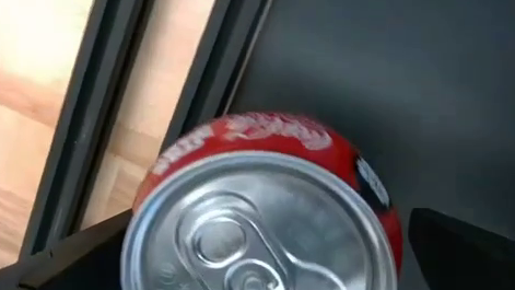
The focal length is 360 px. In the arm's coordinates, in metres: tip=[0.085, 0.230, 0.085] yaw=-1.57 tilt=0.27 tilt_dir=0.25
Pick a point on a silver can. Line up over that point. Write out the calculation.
Silver can: at (259, 273)
Going straight down, the gripper lands at: (282, 224)
Offset right in the image ≈ -0.006 m
Offset up in the image ≈ 0.000 m
Image right, in the arm's axes = (cos(yaw), sin(yaw)) = (cos(-1.57), sin(-1.57)) = (0.001, -1.000)
Image up, in the arm's axes = (-sin(yaw), cos(yaw)) = (1.000, 0.001)
Move = offset right × image right + offset up × image up = -0.006 × (0.001, -1.000) + 0.000 × (1.000, 0.001) = (0.000, 0.006) m
Goal = tip + move = (0.085, 0.230) + (0.000, 0.006) = (0.085, 0.236) m
Length of the move = √(0.000² + 0.006²) = 0.006 m
Lined up to begin with (within 0.02 m)? 0.006 < 0.02, so yes
